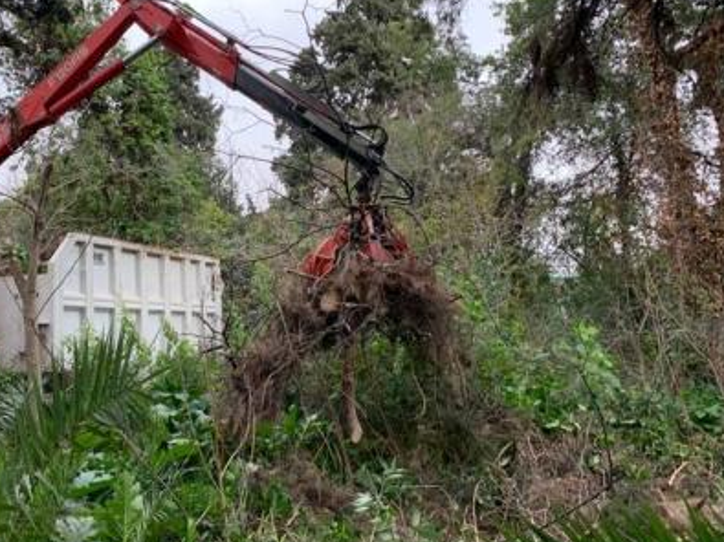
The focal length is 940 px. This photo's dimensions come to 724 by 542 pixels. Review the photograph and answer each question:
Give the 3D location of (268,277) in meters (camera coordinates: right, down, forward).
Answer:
(-0.68, 0.05, 6.86)

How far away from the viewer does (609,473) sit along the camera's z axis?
14.1 feet

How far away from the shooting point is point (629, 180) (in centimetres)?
1073

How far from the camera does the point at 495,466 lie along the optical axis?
195 inches

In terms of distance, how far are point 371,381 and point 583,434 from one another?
1.17 m

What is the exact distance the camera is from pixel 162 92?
13826 mm

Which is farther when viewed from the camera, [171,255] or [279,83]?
[171,255]

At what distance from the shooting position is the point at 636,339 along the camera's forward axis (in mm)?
6553

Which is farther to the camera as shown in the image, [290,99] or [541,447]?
[290,99]

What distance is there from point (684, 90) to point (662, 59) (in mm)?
4391

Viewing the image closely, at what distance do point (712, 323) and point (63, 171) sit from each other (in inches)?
247

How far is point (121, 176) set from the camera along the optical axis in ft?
37.5

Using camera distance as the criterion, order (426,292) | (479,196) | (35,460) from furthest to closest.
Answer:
(479,196) → (426,292) → (35,460)

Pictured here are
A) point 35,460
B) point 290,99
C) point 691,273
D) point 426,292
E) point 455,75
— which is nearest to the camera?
point 35,460

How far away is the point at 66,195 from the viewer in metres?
9.41

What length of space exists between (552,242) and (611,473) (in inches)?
285

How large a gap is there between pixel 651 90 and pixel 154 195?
20.1 feet

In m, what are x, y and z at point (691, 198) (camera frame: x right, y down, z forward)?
(3.19, -0.71, 9.55)

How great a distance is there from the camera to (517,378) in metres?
5.83

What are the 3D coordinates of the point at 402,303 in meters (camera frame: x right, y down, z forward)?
(0.21, 0.17, 4.97)

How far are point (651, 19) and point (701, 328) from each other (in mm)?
2957

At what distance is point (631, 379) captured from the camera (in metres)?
6.55

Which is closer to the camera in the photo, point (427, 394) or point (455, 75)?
point (427, 394)
